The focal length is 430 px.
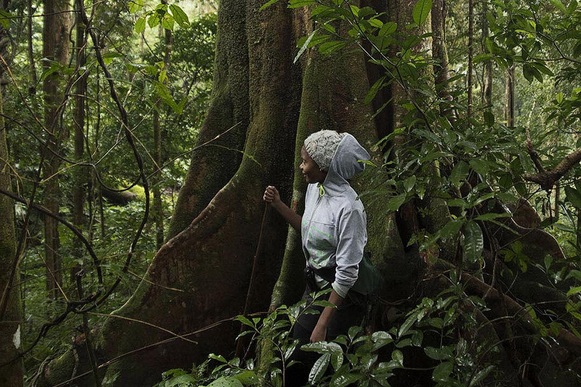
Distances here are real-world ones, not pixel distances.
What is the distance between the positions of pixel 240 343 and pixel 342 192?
1563mm

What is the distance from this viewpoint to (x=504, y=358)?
9.77 feet

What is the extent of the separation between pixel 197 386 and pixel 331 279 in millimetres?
1011

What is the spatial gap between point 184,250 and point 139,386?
112 cm

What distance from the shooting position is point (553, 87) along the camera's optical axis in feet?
30.7

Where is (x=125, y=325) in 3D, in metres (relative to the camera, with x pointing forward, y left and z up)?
(3.50, 1.36, -1.09)

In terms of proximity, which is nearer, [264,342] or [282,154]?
[264,342]

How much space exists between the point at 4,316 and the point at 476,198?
6.74ft

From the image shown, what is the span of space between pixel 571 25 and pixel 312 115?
6.21 feet

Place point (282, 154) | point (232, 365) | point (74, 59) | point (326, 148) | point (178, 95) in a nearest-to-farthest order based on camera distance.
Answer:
point (232, 365)
point (326, 148)
point (282, 154)
point (178, 95)
point (74, 59)

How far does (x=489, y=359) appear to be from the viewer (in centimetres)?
272

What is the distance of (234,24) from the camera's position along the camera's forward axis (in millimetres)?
4465

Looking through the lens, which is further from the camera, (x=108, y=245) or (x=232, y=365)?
(x=108, y=245)

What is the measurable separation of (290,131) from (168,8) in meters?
1.90

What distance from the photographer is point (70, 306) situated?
1732 millimetres

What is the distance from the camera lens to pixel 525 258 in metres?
2.30

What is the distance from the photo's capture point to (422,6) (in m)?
1.66

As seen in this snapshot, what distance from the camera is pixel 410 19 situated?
3924mm

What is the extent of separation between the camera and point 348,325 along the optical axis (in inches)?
104

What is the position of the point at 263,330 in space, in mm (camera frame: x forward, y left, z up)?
(2344, 150, -757)

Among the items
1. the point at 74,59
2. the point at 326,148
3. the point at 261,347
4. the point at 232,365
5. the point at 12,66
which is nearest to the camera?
the point at 232,365

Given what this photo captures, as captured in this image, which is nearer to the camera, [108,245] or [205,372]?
[205,372]

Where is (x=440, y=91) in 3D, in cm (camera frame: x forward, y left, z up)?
(235, -83, 56)
